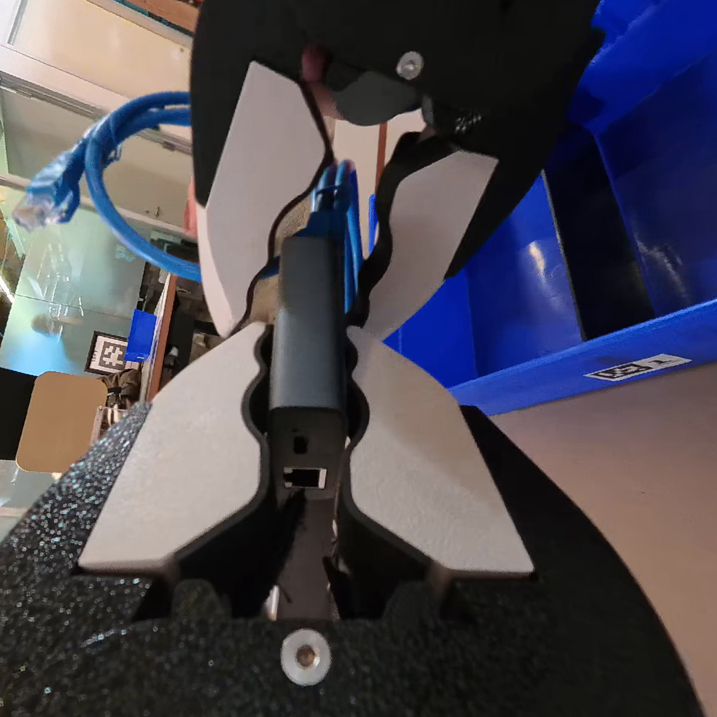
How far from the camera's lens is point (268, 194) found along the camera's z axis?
12.1 cm

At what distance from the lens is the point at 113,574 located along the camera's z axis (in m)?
0.057

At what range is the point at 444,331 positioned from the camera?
391 mm

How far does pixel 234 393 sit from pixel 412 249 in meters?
0.079

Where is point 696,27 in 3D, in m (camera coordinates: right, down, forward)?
(0.188, -0.189, 0.274)

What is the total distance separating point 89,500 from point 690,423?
294mm

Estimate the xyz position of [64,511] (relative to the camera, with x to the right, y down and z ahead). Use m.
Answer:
(-0.049, 0.025, 0.064)

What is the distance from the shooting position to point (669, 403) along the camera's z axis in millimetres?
268

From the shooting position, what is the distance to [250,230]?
12.7 cm

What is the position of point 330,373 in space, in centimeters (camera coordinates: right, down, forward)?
(-0.7, 0.3, 9.4)

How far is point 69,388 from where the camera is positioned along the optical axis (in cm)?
137.8

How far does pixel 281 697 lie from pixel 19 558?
44 millimetres

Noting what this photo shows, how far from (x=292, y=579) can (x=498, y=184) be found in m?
0.545

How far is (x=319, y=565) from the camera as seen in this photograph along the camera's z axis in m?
0.543

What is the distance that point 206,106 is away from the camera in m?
0.106

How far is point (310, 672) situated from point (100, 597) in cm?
3.0

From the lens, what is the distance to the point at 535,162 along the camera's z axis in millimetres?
131
